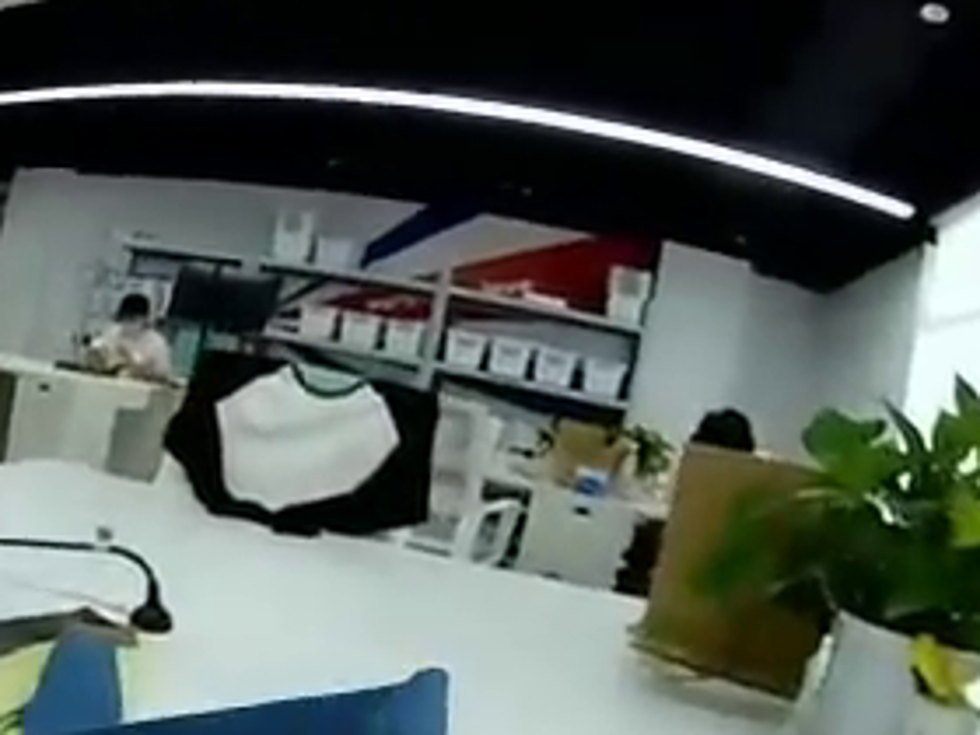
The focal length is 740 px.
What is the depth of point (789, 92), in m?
2.646
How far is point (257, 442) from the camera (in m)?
1.234
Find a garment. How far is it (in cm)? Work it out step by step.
Pixel: (281, 449)
Edge pixels: (172, 423), (429, 476)
Apparent size = sqrt((429 - 172)^2 + (476 - 423)^2) = 262 px
Physical size: about 46.1 cm
Distance from the camera = focal length * physical size / apparent size = 740 * 46.1 / 262 = 130.2 cm
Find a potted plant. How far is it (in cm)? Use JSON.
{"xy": [943, 533], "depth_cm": 48.9}
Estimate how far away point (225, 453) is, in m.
1.217
